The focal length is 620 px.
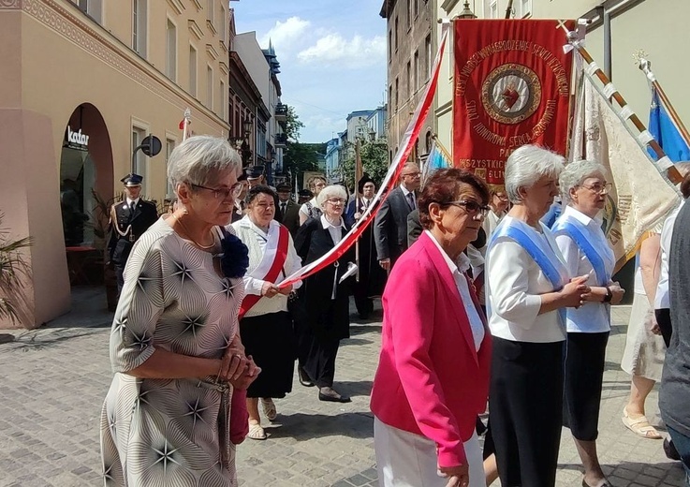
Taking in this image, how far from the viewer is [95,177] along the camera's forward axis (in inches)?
505

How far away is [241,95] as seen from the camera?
119 feet

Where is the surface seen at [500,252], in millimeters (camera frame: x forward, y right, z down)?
(2961, 744, 43)

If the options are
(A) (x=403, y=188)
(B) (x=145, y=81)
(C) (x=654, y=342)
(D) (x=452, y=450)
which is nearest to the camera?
(D) (x=452, y=450)

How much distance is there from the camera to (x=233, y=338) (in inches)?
90.7

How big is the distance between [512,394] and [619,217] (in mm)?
1931

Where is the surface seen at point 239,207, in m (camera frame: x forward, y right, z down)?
(8.38, -1.43, -0.49)

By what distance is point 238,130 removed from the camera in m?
35.0

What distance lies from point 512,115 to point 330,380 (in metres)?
2.89

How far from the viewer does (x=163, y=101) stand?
16391 millimetres

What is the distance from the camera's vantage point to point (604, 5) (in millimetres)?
9781

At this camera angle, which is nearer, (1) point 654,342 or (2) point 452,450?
(2) point 452,450

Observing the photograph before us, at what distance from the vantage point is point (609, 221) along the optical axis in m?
4.38

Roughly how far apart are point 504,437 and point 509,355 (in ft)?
1.34

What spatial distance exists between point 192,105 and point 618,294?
61.9 feet

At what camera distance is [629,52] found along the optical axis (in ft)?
30.3

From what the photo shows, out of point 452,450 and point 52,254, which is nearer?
point 452,450

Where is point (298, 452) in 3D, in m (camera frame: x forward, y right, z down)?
(4.43, -0.34, 1.50)

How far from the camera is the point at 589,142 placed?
4484 mm

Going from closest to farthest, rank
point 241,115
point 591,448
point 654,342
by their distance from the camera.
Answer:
point 591,448
point 654,342
point 241,115

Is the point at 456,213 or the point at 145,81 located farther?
the point at 145,81

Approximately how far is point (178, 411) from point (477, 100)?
4224 mm

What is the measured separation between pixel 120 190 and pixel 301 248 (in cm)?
795
